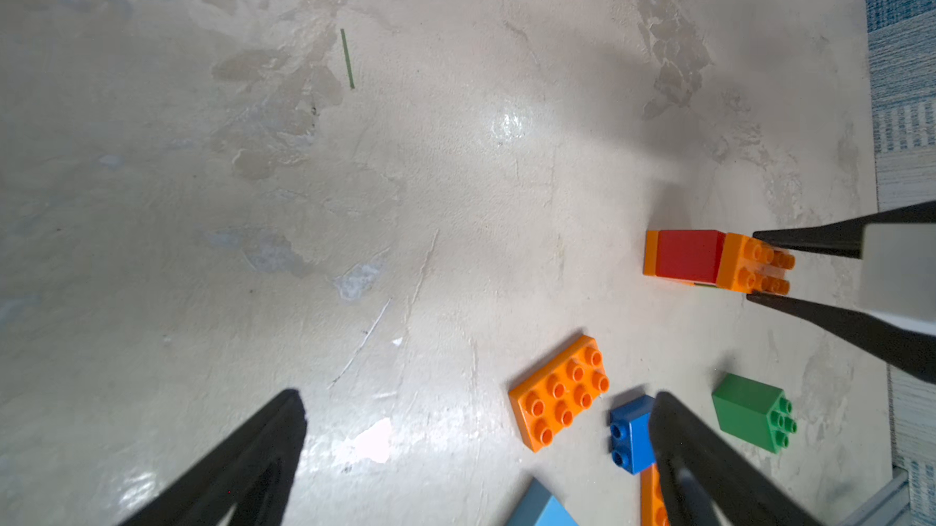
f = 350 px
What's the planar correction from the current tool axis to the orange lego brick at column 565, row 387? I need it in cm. 4.8 centimeters right, 8.4 centimeters down.
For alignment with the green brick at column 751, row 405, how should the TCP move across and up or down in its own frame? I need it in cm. 20.6 centimeters right, 15.6 centimeters down.
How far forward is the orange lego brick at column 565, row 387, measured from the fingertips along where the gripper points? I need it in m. 0.072 meters.
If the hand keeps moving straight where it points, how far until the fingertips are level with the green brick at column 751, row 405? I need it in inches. 4.5 inches.
